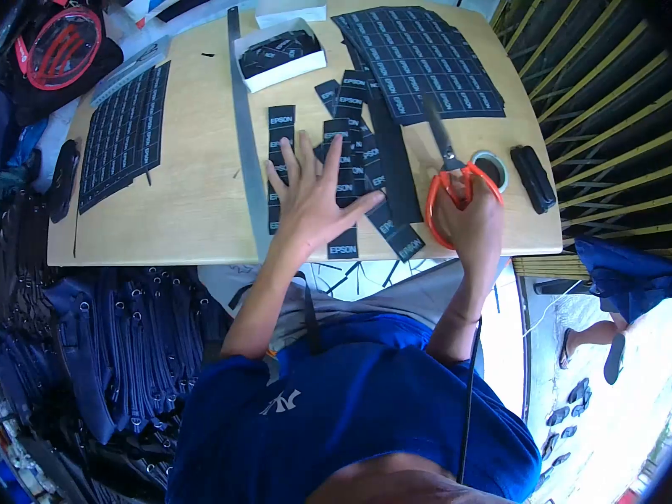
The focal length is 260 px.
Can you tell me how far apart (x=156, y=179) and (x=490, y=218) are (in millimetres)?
493

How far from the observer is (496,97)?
320 mm

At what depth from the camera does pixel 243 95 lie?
34.8 centimetres

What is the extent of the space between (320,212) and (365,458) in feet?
0.81

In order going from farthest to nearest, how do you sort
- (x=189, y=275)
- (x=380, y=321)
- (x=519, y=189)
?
(x=189, y=275), (x=380, y=321), (x=519, y=189)

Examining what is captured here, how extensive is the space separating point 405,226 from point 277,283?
0.569 feet

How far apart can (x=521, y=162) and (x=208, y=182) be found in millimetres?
481

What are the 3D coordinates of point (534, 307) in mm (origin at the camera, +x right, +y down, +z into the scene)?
(1005, 272, 997)

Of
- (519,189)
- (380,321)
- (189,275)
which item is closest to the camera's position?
(519,189)

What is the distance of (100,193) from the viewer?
1.159 ft

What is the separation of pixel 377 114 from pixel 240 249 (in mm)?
273

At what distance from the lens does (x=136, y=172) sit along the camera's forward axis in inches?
13.76

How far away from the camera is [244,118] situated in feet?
1.14

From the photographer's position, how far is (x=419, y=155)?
0.33 m

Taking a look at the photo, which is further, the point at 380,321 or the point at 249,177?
the point at 380,321

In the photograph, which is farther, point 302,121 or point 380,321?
point 380,321

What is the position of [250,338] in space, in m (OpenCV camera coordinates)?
(-0.110, 0.113, 0.311)

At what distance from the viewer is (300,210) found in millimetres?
282

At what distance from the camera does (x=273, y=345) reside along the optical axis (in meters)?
0.56

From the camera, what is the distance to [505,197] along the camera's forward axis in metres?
0.31

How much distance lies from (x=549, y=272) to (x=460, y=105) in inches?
34.01

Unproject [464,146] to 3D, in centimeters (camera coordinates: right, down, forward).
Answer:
(19.3, -15.7, 32.8)
